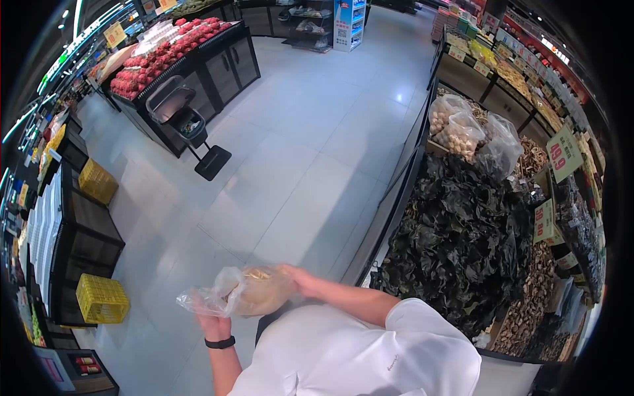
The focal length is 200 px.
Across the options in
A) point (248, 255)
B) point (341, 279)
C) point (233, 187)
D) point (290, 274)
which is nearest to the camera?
point (290, 274)

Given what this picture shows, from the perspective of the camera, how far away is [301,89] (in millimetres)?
2329

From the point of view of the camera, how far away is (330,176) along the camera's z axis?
1.975 m

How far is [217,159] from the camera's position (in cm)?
193.4

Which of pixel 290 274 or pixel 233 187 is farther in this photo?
pixel 233 187

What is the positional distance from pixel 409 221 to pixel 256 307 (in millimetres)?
597

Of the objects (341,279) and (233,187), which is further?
(233,187)

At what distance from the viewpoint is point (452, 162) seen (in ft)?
2.408

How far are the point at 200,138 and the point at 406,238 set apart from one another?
160.2 cm

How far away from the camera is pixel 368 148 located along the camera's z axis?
203.6 centimetres

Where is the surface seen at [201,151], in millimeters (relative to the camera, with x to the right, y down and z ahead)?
(-1095, -525, 1815)

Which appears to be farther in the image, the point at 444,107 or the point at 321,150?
the point at 321,150

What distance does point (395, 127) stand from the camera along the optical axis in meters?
2.209

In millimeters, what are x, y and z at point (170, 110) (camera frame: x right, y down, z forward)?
(-976, -655, 1072)

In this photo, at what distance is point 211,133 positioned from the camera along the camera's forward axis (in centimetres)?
204.6

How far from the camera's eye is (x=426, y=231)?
2.012 ft

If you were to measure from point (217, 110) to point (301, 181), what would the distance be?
1.414 m

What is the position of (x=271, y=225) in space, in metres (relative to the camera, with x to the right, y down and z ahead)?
(-0.337, 0.202, 1.788)

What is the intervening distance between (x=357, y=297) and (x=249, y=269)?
0.264 meters

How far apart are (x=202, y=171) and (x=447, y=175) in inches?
81.80

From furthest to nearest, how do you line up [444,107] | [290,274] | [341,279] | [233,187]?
[233,187] > [341,279] > [444,107] > [290,274]

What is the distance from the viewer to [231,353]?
0.343m

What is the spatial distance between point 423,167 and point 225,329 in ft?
3.101
